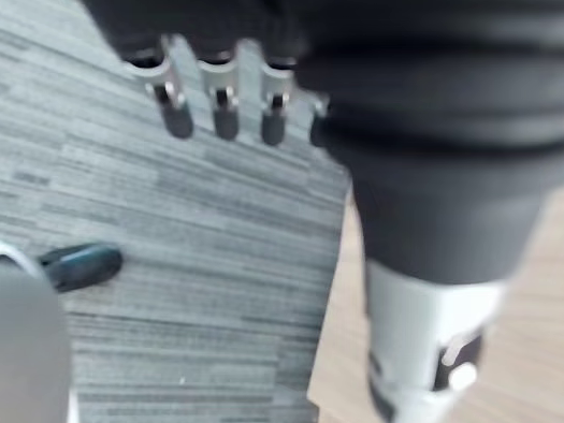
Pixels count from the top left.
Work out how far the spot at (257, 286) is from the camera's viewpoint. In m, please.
Around 0.647 m.

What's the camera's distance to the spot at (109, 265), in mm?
About 514 mm.

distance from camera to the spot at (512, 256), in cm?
The camera is 6.2 cm from the spot at (512, 256).

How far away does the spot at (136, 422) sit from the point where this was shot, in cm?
It's roughly 52.1 cm from the lens.

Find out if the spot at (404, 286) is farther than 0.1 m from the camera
no

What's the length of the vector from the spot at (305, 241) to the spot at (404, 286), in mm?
About 650 mm apart.

